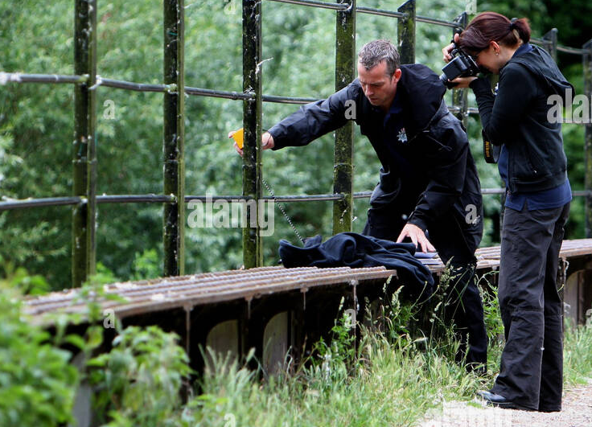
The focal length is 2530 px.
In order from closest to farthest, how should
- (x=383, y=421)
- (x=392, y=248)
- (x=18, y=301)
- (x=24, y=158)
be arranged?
(x=18, y=301)
(x=383, y=421)
(x=392, y=248)
(x=24, y=158)

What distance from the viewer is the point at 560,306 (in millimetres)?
13151

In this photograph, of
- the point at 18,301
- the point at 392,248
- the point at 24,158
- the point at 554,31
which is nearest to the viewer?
the point at 18,301

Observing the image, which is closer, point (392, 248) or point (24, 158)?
point (392, 248)

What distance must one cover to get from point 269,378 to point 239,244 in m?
21.1

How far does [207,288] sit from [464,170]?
3042mm

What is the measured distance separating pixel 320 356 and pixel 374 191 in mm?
2333

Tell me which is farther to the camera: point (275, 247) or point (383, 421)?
point (275, 247)

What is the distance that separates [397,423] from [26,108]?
18.0 metres

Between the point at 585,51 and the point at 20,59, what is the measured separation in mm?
9865

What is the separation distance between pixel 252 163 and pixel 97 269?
6.77 ft

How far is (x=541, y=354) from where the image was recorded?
12690 mm

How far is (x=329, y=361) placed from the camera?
11772 mm

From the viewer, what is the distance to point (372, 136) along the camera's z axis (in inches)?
533

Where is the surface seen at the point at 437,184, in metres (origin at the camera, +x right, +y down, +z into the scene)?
(0.73, -0.15, 13.14)

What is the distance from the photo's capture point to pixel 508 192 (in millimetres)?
12722

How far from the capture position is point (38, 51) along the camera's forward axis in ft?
96.5

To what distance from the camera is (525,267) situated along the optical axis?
12.5 meters

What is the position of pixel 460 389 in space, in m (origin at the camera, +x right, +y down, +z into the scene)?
(0.83, 0.89, 12.85)

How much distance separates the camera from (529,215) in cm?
1246

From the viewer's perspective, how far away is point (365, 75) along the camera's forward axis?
12885 mm

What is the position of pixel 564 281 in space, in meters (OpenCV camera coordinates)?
(1.68, 0.43, 15.90)

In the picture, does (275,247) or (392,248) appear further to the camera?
(275,247)
